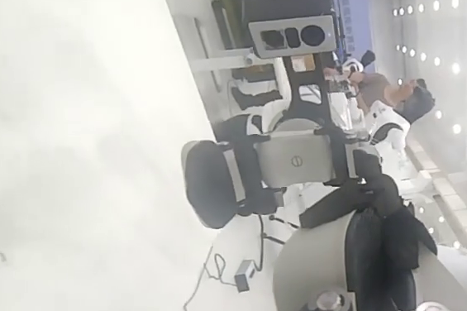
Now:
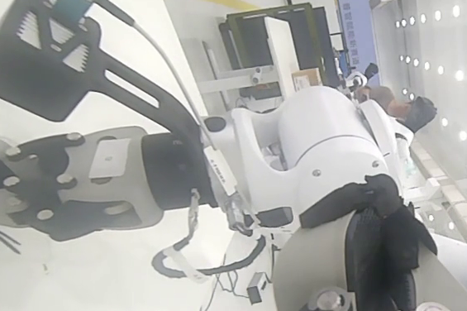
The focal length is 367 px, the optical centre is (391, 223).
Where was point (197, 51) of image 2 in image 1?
[189, 28]
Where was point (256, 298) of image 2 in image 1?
[244, 286]
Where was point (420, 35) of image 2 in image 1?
[417, 24]
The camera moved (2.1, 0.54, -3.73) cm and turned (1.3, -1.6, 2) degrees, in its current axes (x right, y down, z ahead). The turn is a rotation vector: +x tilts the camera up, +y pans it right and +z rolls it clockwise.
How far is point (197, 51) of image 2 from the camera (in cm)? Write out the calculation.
Match in image 1: (189, 28)
Lens distortion: small
Without the rotation = (189, 28) rotated by (-1.3, 1.6, -2) degrees = (198, 48)
Disparity in y = 48 - 51 = -3 px, too small to triangulate
Depth by eye: about 242.6 cm
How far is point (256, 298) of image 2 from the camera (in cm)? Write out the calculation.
Match in image 1: (244, 286)
Lens distortion: small
Without the rotation = (244, 286) rotated by (-1.3, 1.6, -2) degrees = (258, 299)
Disparity in x = 258 - 256 = 2 px, too small to triangulate
Depth by eye: about 262.1 cm
